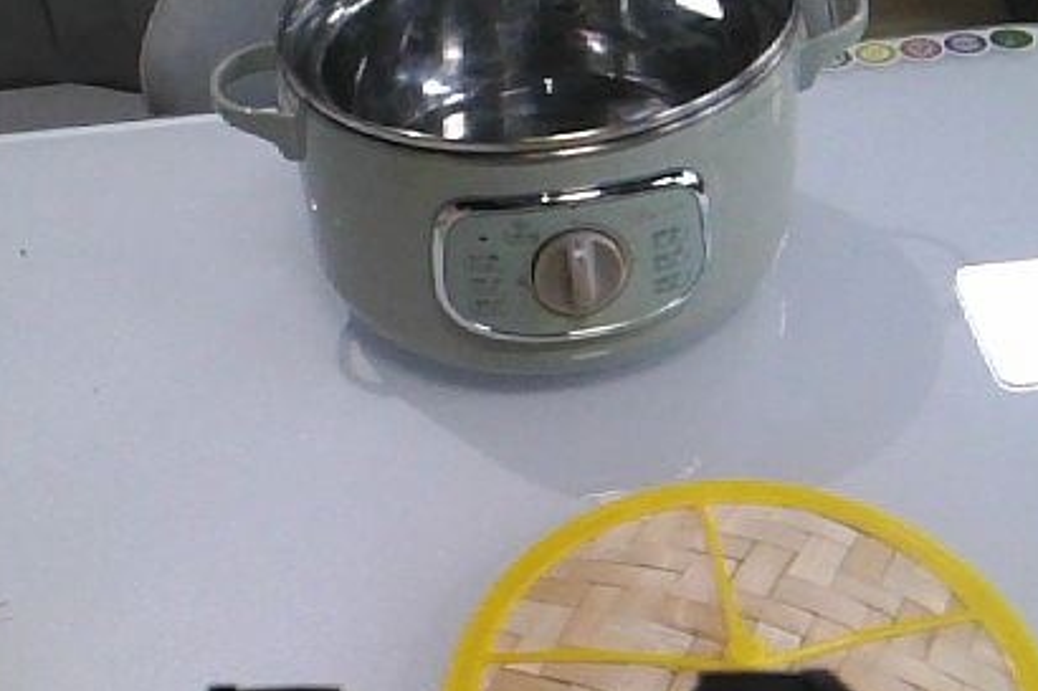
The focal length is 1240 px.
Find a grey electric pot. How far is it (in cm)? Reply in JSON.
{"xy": [517, 188], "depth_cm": 50.9}
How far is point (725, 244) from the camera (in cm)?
55.9
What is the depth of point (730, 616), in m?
0.457
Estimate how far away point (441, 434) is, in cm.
59.3
